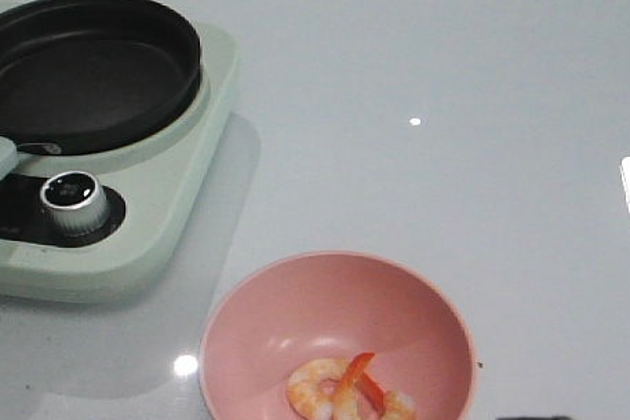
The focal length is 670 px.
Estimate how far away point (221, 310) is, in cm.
34.3
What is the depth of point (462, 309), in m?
0.415
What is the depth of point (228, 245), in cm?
44.9
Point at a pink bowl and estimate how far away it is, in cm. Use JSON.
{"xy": [317, 303], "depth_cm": 37.5}
